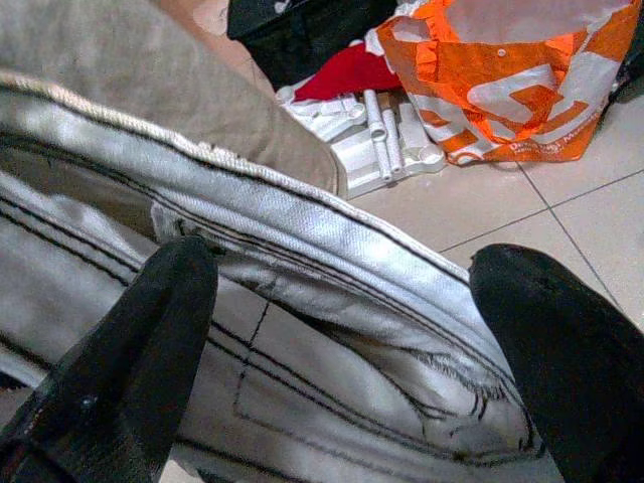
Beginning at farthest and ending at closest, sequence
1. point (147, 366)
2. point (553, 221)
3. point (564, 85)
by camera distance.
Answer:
point (553, 221)
point (564, 85)
point (147, 366)

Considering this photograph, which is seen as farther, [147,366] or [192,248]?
[192,248]

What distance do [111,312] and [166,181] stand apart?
4.4 cm

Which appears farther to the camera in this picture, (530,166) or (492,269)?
(530,166)

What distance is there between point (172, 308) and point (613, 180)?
0.850 m

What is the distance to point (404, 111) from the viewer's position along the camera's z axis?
97.8 cm

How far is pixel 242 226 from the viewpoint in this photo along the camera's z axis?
0.103 metres

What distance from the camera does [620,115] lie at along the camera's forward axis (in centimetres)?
77.1

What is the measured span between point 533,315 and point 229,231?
0.073 m

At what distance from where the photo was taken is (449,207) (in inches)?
33.08

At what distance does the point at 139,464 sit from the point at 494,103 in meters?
0.733

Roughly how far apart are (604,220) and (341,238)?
2.486 ft

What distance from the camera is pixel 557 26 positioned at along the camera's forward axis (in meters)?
0.563

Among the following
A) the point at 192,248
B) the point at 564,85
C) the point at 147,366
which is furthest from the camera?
the point at 564,85

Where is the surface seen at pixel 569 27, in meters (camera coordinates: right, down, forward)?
(0.336, -0.286, 0.553)

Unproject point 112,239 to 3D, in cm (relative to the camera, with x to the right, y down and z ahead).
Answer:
(-5.2, 0.1, 10.0)

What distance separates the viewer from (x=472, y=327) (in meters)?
0.113

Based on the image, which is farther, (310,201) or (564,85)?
(564,85)

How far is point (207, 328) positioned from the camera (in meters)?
0.095

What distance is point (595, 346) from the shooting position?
67 mm

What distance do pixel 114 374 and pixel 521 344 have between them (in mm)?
76

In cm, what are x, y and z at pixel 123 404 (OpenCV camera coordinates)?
(-3.0, 2.5, 6.1)

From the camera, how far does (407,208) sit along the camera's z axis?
0.887 meters
